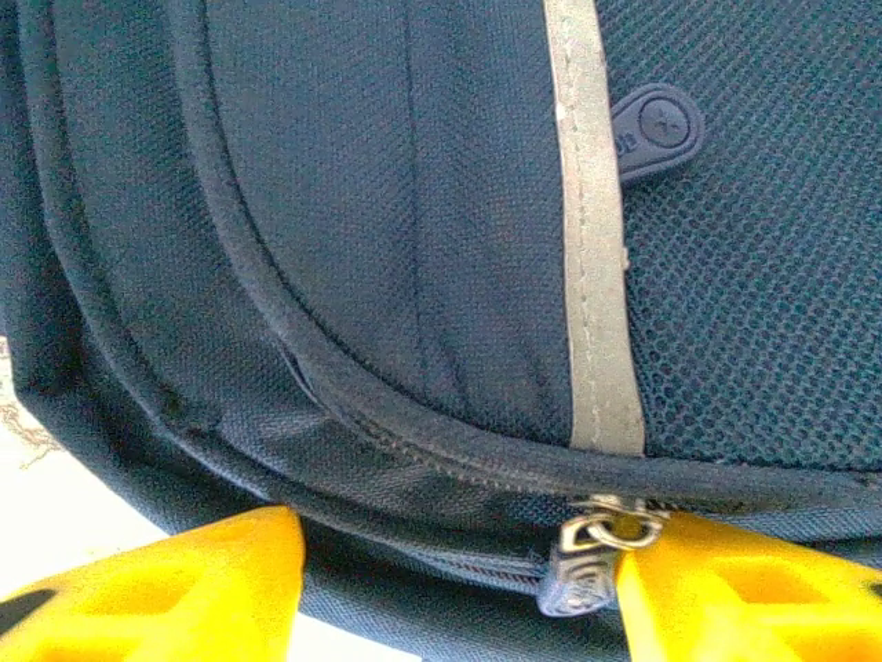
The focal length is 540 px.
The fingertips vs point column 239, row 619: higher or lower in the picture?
Higher.
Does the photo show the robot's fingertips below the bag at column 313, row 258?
Yes.
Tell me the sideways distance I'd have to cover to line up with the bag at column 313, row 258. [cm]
Left by 2.0 centimetres.
